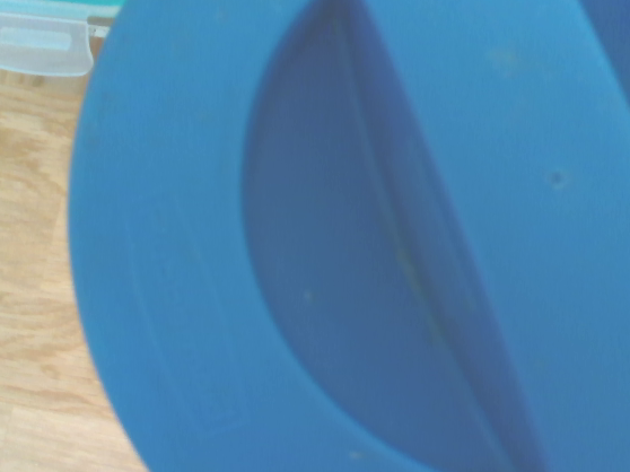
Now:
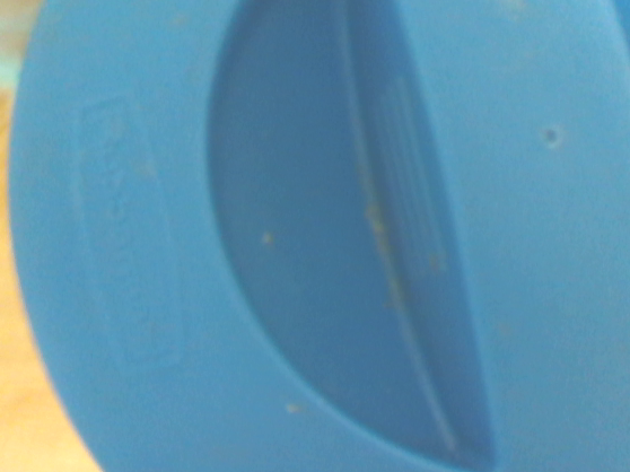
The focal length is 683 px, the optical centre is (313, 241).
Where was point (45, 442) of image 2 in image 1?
out of view
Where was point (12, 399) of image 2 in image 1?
out of view
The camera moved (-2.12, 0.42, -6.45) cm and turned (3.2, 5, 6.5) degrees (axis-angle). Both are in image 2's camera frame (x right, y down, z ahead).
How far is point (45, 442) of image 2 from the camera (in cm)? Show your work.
In image 1: out of view, so can't triangulate
Depth ≈ 36.6 cm
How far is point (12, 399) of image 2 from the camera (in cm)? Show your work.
In image 1: out of view, so can't triangulate
Depth ≈ 36.8 cm
